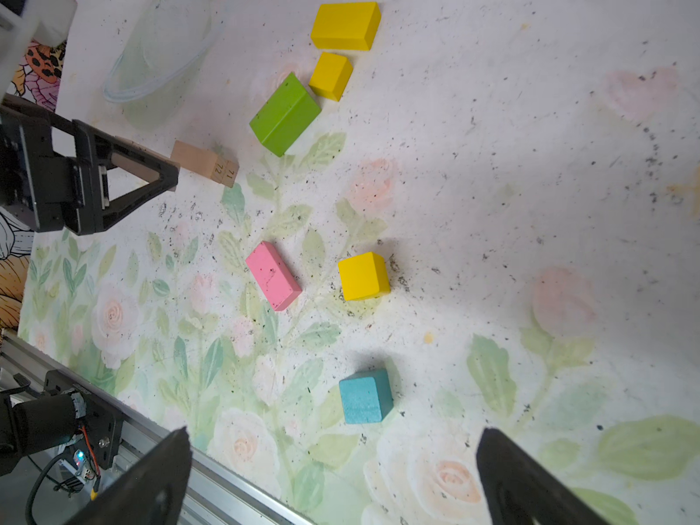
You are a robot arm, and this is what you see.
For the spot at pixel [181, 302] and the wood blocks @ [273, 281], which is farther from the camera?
the spot at pixel [181, 302]

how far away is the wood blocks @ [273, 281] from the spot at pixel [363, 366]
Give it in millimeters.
about 109 millimetres

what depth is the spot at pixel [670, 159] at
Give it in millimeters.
about 188 millimetres

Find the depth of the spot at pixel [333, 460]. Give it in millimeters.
about 244 millimetres

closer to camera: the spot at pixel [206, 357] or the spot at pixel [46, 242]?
the spot at pixel [206, 357]

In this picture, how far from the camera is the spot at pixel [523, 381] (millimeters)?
about 200 millimetres

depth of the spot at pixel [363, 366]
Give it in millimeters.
about 244 millimetres

